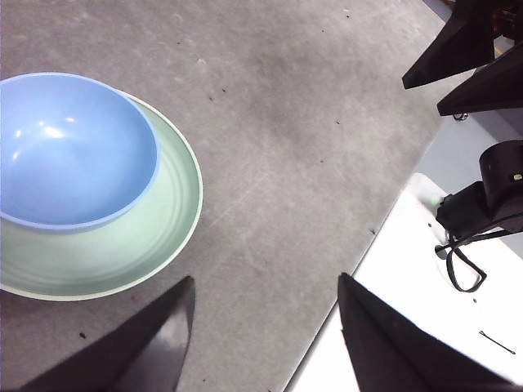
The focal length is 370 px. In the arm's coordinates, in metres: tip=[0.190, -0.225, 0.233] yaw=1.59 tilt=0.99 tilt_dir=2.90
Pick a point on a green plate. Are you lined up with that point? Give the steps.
Green plate: pixel (100, 261)
Where the gripper would land if lowered vertically: (170, 377)
Gap right in the picture ≈ -0.068 m
Gap up in the picture ≈ 0.076 m
Picture right, in the arm's axes = (cos(yaw), sin(yaw)) = (cos(1.59), sin(1.59)) = (-0.019, 1.000)
Picture up, in the arm's axes = (-sin(yaw), cos(yaw)) = (-1.000, -0.019)
Move = gap right × picture right + gap up × picture up = -0.068 × (-0.019, 1.000) + 0.076 × (-1.000, -0.019) = (-0.075, -0.069) m
Target = tip + move = (0.190, -0.225) + (-0.075, -0.069) = (0.115, -0.294) m
Length of the move = √((-0.075)² + (-0.069)²) = 0.102 m
Lined up (within 0.02 m)? 0.102 ≥ 0.02, so no
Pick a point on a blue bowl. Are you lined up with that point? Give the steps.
Blue bowl: pixel (80, 149)
Where the gripper would land if lowered vertically: (170, 377)
Gap right in the picture ≈ -0.102 m
Gap up in the picture ≈ 0.159 m
Picture right, in the arm's axes = (cos(yaw), sin(yaw)) = (cos(1.59), sin(1.59)) = (-0.019, 1.000)
Picture up, in the arm's axes = (-sin(yaw), cos(yaw)) = (-1.000, -0.019)
Move = gap right × picture right + gap up × picture up = -0.102 × (-0.019, 1.000) + 0.159 × (-1.000, -0.019) = (-0.157, -0.105) m
Target = tip + move = (0.190, -0.225) + (-0.157, -0.105) = (0.033, -0.330) m
Length of the move = √((-0.157)² + (-0.105)²) = 0.189 m
Lined up (within 0.02 m)? 0.189 ≥ 0.02, so no
